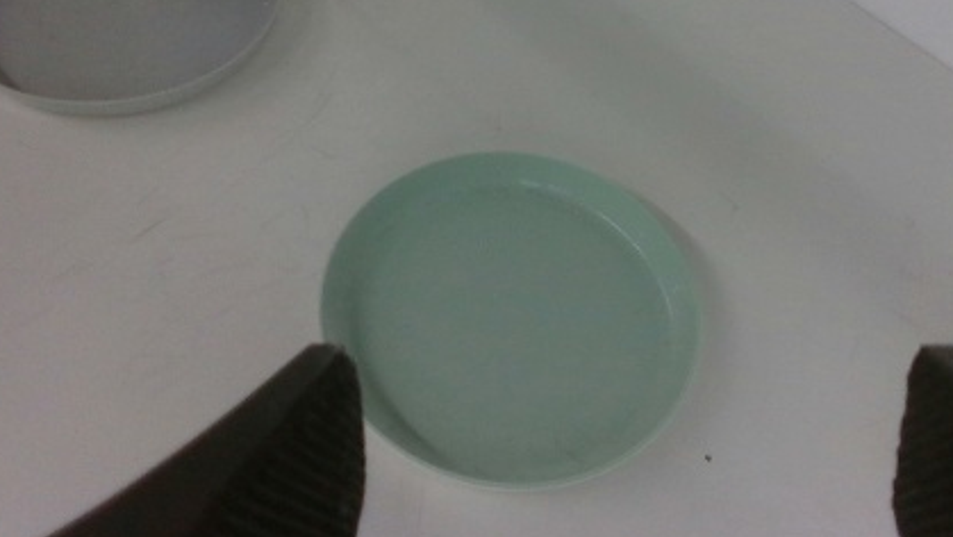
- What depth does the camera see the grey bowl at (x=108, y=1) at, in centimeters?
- ~62.3 centimetres
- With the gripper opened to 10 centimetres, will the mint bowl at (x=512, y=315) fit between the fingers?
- nope
